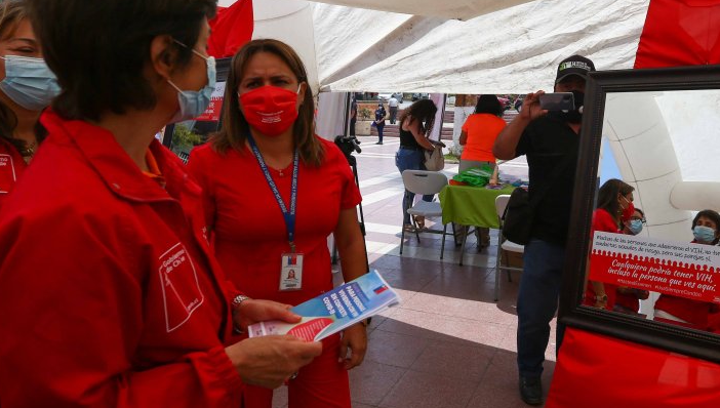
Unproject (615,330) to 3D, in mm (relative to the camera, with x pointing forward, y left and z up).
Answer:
(2033, -916, -453)

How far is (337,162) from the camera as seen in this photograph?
1.99 metres

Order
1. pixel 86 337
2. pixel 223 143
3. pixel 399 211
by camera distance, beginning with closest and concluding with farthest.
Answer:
pixel 86 337, pixel 223 143, pixel 399 211

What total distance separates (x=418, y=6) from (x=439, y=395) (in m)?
2.20

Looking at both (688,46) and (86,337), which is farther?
(688,46)

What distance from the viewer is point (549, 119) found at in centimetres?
293

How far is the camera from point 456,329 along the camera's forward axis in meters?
4.20

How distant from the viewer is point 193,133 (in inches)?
160

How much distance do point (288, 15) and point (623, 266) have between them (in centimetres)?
336

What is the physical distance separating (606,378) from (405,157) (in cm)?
555

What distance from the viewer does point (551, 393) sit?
2204 millimetres

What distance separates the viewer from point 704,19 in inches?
79.4

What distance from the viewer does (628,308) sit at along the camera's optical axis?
6.69 feet

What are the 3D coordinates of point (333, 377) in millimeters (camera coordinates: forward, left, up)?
(1825, 85, -563)

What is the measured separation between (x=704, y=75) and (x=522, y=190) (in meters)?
1.30

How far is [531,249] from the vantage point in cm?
310

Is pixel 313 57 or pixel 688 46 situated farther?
pixel 313 57

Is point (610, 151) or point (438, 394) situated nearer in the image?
point (610, 151)

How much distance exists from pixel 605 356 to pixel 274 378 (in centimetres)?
142

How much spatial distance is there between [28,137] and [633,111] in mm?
2099

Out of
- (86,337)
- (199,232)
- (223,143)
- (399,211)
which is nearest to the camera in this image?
(86,337)

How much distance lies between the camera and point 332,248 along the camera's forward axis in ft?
19.1

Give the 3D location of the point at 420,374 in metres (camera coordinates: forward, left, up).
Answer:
(3.47, -0.37, -1.05)
